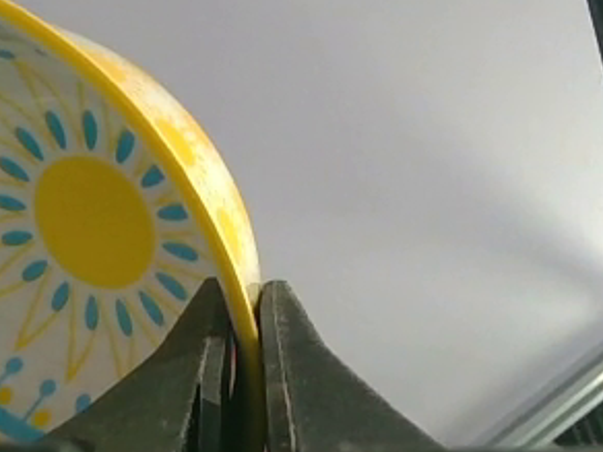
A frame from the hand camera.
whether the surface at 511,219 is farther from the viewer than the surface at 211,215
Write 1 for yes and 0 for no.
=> 1
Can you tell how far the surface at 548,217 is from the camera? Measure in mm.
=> roughly 677 mm
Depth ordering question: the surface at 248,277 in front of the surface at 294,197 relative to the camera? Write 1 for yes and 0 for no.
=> 1
